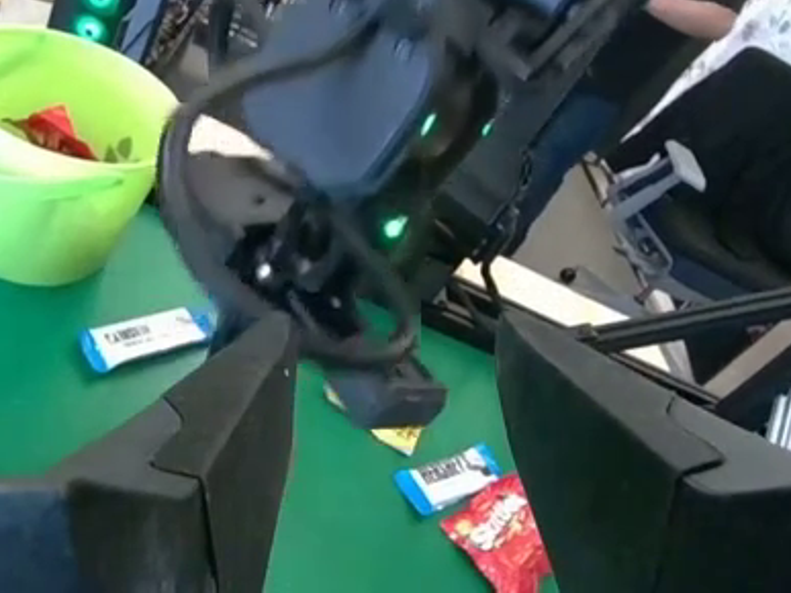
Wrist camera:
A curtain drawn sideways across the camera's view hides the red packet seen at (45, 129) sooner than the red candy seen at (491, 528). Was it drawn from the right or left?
Left.
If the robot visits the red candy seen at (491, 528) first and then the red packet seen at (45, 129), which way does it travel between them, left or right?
Left.
